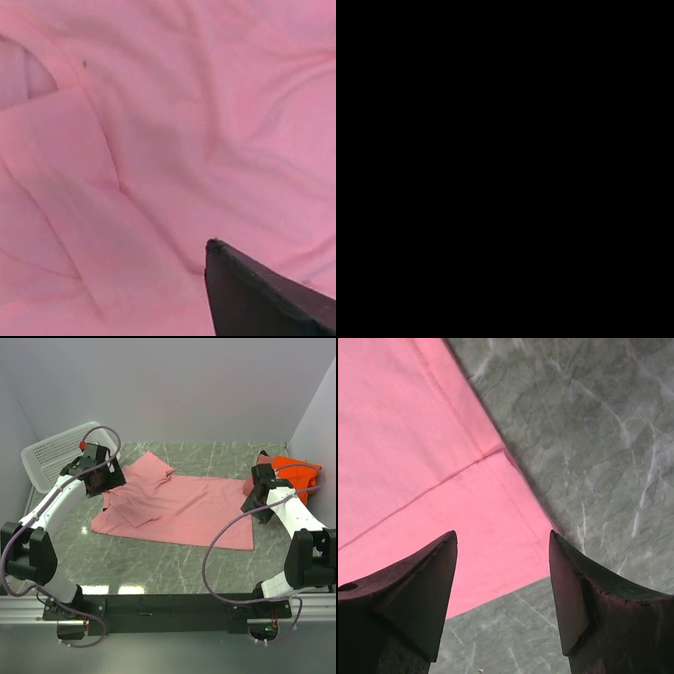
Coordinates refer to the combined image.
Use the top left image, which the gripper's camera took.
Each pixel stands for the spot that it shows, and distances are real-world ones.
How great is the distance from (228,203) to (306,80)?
10.5 cm

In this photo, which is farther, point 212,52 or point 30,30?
point 212,52

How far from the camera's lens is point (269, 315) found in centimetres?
9.7

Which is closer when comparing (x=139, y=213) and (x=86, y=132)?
(x=86, y=132)

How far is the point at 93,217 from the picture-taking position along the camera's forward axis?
29.7 centimetres

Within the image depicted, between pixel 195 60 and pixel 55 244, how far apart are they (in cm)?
15.6

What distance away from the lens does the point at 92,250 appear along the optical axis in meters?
0.301

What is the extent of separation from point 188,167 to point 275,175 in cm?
7.2

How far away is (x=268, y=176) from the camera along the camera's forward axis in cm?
34.5

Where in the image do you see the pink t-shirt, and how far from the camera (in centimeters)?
[210,126], 31.8 centimeters

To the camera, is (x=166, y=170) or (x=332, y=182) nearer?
(x=166, y=170)

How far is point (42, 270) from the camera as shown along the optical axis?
0.289 metres

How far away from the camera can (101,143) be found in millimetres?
289

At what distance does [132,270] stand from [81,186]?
0.246ft

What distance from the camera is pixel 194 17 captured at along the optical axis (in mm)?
298

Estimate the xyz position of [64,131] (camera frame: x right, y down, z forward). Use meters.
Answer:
(-0.067, -0.023, 0.278)

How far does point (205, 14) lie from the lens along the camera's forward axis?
0.988 feet

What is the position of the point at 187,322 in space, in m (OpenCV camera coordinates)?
(0.015, 0.121, 0.343)
